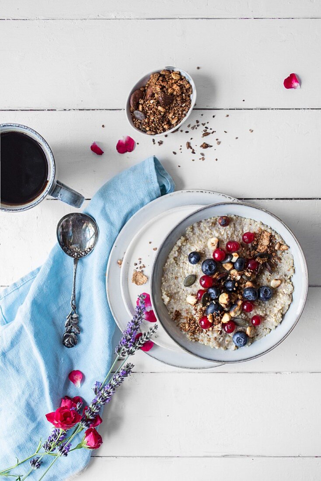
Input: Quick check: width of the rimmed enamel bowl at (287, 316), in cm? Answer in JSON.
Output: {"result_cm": 16.3}
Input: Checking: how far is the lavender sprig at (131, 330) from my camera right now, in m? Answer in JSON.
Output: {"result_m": 0.650}
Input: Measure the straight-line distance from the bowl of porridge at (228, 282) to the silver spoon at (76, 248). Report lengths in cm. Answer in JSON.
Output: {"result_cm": 17.1}
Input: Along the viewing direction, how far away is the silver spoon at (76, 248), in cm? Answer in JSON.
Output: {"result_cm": 67.6}
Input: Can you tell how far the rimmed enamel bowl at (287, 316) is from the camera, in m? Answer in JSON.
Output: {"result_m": 0.642}
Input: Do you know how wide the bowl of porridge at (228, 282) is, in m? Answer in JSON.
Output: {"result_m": 0.164}
